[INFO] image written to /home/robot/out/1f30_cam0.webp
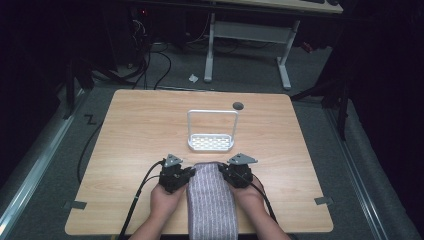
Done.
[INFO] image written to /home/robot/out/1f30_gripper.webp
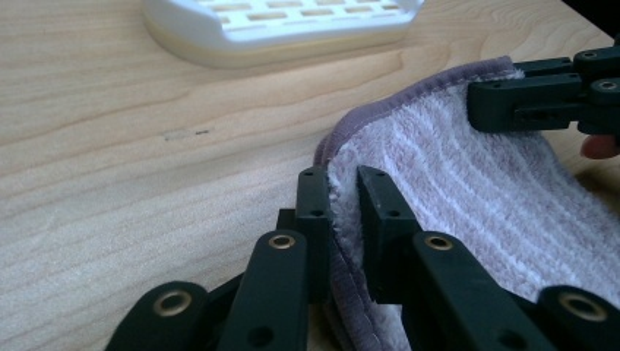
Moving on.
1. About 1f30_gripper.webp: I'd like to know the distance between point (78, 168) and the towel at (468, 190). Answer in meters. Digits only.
0.145
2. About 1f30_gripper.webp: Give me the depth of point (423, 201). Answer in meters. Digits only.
0.118
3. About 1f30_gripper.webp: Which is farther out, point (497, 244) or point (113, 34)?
point (113, 34)
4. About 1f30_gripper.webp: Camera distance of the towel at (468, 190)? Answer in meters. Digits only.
0.132
